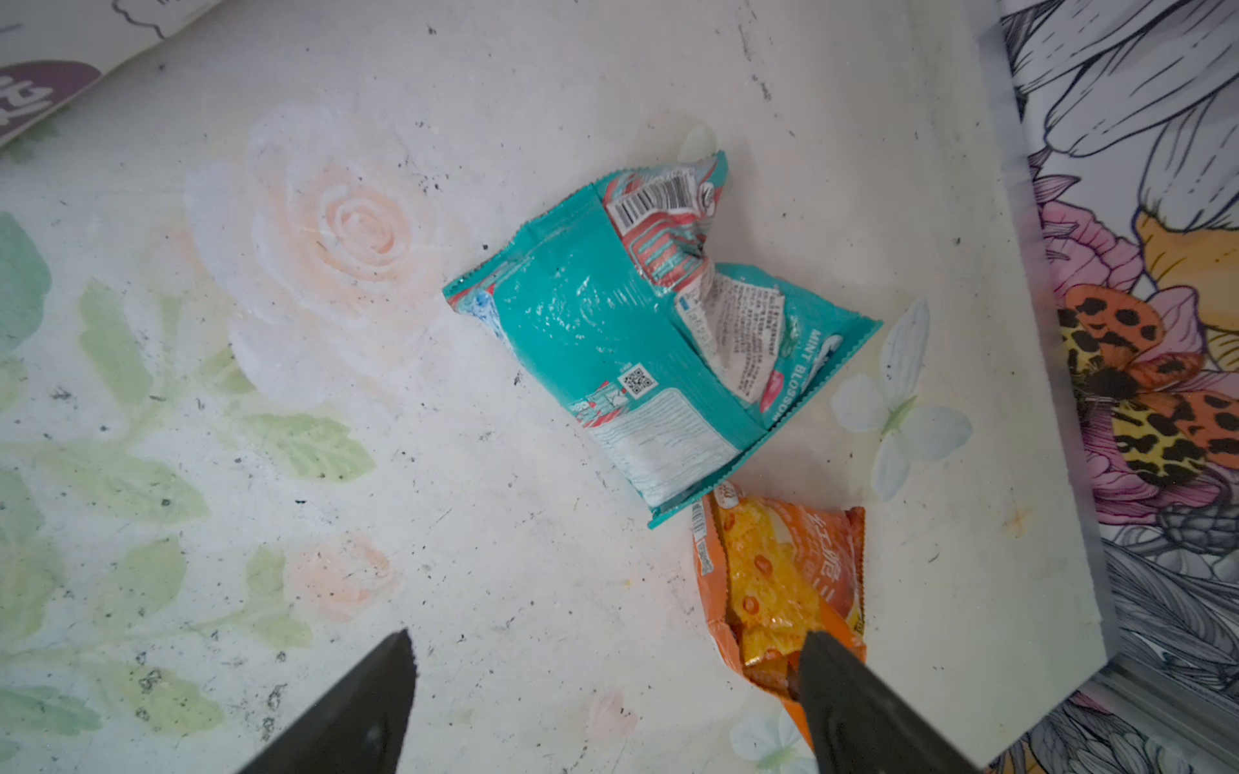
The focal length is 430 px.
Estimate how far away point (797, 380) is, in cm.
18.9
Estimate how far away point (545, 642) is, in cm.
24.6
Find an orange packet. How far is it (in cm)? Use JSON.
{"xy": [781, 555], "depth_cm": 19.6}
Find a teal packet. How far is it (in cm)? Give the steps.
Pixel: (681, 350)
Edge pixels: (562, 200), (772, 433)
Size in the image = √((772 - 562)² + (433 - 200)²) = 314 px
Real size ≈ 12.9 cm
Distance = focal length × real size / size in the image = 430 × 12.9 / 314 = 17.7 cm
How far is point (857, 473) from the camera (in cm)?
27.4
